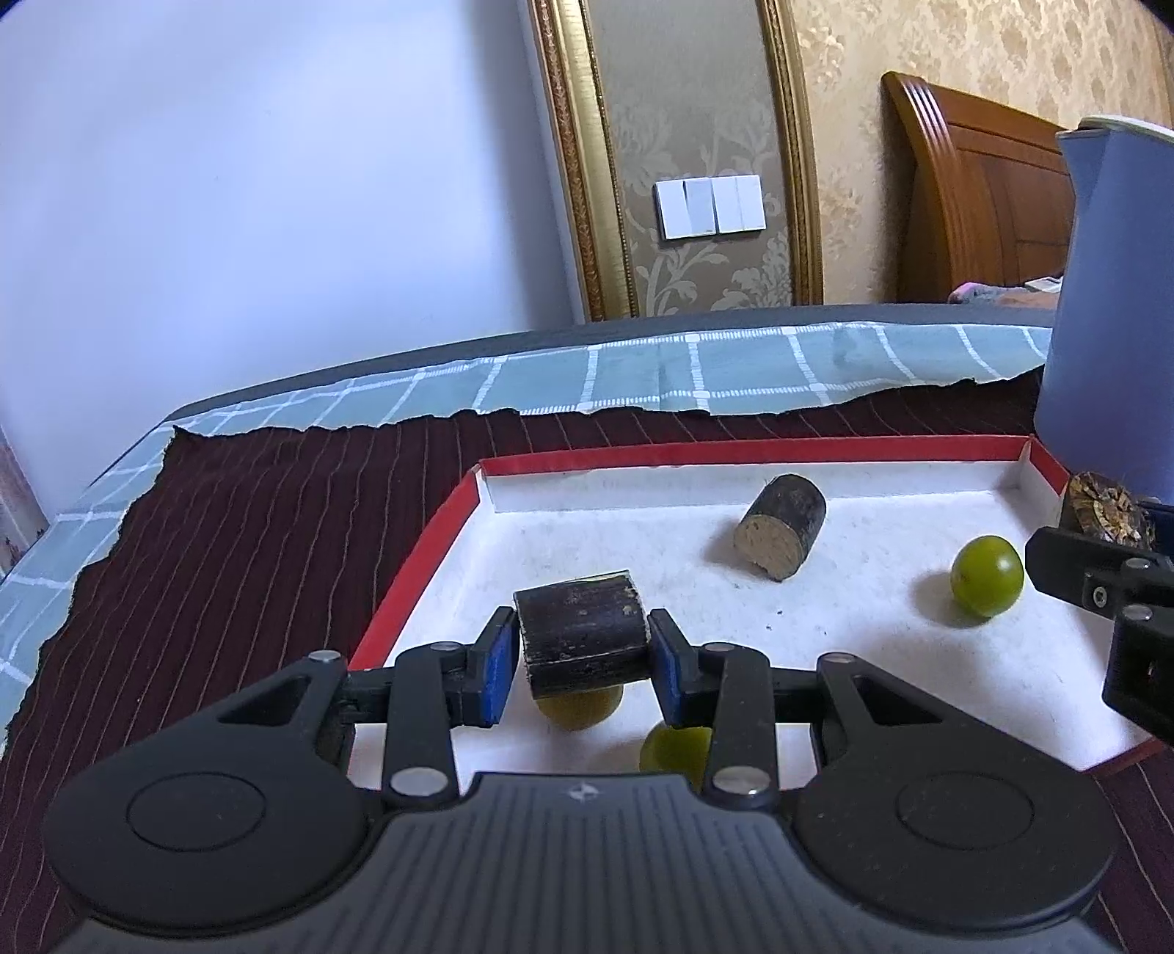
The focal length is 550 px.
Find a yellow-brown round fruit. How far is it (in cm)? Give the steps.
Location: (572, 710)
Edge pixels: (545, 715), (618, 705)
Size in the image = √((618 - 545)² + (715 - 705)²) = 74 px
True size ≈ 2.5 cm
Distance = focal length · true size / size in the image = 550 · 2.5 / 74 = 18.6 cm
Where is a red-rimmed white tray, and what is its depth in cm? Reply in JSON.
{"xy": [658, 511], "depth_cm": 28.2}
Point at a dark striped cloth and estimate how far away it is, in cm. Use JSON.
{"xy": [263, 551], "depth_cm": 31.6}
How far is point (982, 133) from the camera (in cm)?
69.6
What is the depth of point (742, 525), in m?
0.229
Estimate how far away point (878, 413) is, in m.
0.329
